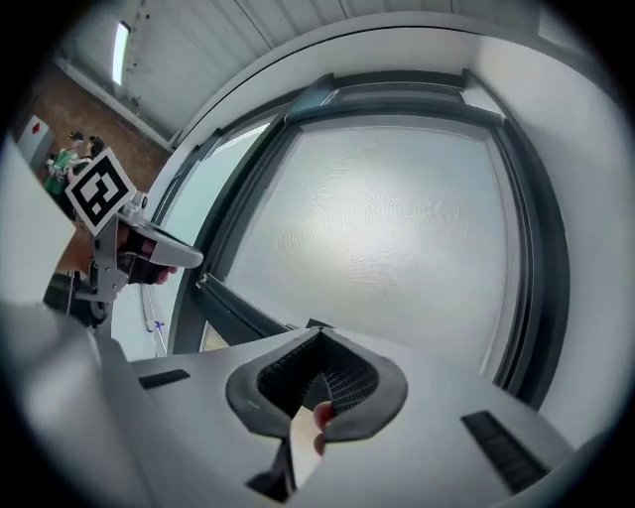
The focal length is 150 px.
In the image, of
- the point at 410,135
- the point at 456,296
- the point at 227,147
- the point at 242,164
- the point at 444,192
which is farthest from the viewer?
the point at 227,147

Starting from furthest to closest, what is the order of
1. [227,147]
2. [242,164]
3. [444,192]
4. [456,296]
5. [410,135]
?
[227,147]
[242,164]
[410,135]
[444,192]
[456,296]

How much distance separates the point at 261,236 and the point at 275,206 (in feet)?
0.378

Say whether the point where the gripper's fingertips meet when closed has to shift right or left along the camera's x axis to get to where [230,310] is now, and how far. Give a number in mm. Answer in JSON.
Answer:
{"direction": "left", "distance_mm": 226}

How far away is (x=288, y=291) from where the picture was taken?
376mm

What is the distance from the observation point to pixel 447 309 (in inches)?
9.17

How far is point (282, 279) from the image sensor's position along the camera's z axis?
0.394m

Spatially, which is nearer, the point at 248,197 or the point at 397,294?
the point at 397,294

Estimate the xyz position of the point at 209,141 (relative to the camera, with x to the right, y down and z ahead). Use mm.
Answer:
(-1455, -1494, 1430)

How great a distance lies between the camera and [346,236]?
36.4cm

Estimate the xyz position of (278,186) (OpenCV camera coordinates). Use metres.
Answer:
(-0.158, -0.259, 0.529)

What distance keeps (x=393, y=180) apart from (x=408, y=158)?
107 mm

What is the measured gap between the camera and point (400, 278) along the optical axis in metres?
0.289

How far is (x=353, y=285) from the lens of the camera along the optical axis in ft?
1.053

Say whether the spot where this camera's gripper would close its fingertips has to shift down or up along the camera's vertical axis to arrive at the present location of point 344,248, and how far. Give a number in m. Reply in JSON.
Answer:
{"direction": "up", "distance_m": 0.067}

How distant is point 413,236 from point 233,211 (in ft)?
1.773

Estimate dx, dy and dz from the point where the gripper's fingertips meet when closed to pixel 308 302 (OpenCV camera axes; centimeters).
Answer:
(-2.1, 6.2, 24.1)

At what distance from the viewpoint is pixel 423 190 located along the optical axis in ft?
1.066

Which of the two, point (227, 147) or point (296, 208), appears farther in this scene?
point (227, 147)

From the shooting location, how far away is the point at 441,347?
0.215 m

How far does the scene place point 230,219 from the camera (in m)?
0.460

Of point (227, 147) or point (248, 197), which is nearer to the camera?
point (248, 197)

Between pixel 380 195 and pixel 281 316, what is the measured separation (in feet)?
1.330

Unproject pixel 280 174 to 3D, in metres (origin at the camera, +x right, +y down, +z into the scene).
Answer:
(-0.159, -0.323, 0.550)

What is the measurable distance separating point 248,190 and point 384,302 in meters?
0.547

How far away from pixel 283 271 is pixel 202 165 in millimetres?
1785

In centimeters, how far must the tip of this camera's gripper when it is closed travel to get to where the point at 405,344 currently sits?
25.4
